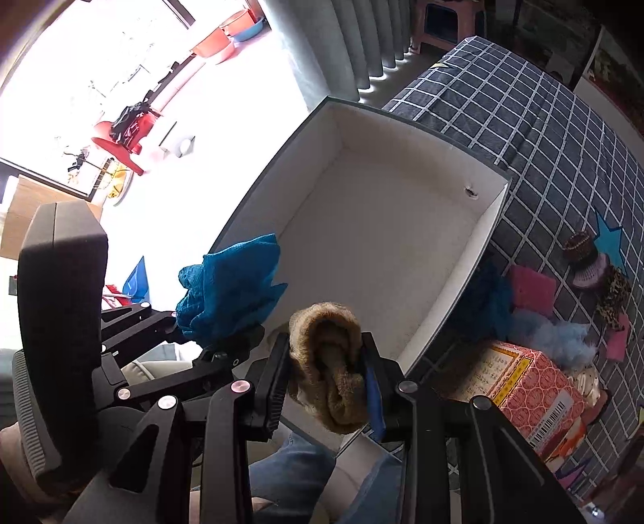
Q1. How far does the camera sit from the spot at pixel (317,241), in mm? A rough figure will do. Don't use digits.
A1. Two hundred ninety-four millimetres.

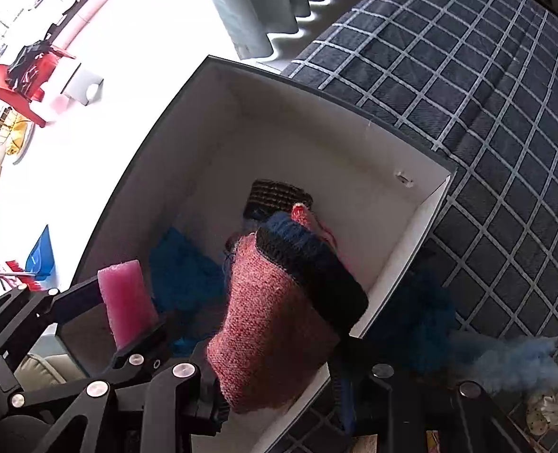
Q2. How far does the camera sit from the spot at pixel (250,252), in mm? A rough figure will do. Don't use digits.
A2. Ninety-eight millimetres.

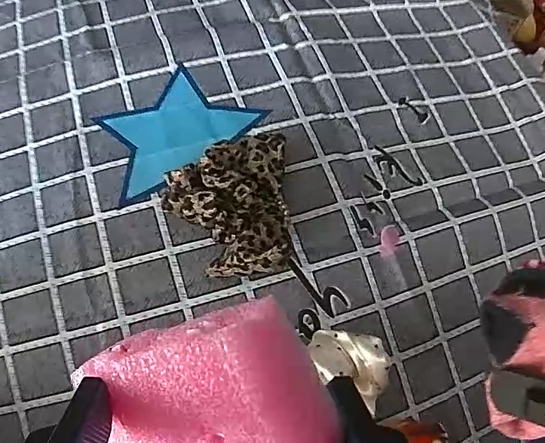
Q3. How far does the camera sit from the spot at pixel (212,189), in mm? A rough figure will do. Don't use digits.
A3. Two hundred ninety-five millimetres.

